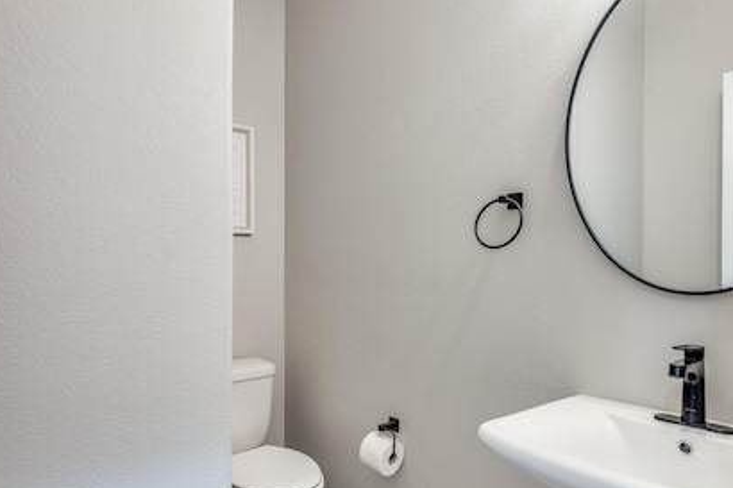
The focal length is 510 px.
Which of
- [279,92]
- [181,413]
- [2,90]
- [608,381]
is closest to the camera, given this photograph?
[2,90]

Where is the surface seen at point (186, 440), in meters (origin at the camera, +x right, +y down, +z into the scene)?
(-0.35, 0.39, 0.99)

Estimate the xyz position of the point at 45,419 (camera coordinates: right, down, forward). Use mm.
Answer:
(-542, 297, 854)

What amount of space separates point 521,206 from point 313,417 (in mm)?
1404

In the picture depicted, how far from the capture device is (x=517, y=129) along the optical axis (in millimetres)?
1529

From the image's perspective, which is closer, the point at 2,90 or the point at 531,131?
the point at 2,90

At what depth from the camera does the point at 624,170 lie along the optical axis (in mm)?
1292

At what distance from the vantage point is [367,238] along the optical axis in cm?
204

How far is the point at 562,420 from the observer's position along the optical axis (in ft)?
3.83

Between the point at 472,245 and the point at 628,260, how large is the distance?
1.66ft

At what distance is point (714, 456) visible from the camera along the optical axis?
100cm

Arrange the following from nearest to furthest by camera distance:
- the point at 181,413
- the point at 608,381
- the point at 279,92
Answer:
the point at 181,413 → the point at 608,381 → the point at 279,92

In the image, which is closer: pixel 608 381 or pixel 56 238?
pixel 56 238

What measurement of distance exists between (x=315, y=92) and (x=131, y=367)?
168 cm

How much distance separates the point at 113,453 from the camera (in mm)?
915

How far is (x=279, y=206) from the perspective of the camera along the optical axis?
251cm

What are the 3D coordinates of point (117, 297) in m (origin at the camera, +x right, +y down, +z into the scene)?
(-0.45, 0.10, 0.93)

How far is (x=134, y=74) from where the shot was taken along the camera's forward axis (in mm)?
955

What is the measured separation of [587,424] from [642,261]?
42 centimetres

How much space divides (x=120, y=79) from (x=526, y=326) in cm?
120

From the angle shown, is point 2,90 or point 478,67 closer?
point 2,90

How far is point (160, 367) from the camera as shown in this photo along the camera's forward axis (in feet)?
3.17

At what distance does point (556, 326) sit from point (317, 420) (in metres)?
1.30
